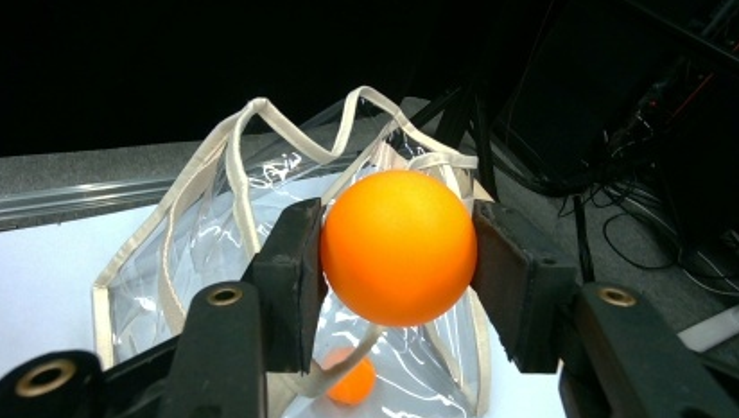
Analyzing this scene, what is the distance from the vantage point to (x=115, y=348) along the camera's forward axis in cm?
28.1

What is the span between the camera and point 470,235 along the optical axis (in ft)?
0.301

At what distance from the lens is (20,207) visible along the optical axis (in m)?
1.023

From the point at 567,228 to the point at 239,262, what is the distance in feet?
4.641

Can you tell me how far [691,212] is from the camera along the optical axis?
1.394 metres

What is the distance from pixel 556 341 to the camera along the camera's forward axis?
7.2cm

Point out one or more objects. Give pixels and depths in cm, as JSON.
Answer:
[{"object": "orange ball", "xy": [399, 250], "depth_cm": 8.3}]

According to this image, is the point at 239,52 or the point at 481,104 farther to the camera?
the point at 481,104

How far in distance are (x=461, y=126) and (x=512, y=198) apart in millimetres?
347

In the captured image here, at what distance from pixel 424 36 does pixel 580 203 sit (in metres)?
0.889

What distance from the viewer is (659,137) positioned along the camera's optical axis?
157.9cm

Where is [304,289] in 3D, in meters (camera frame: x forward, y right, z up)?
(0.075, -0.013, -0.015)

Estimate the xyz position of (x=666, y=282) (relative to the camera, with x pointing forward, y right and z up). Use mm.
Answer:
(1363, 1036, -257)

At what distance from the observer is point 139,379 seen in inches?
2.41

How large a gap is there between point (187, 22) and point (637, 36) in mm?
1287

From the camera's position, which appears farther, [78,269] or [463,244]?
[78,269]

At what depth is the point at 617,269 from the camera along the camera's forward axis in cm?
136.1

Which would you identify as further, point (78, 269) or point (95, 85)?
point (95, 85)
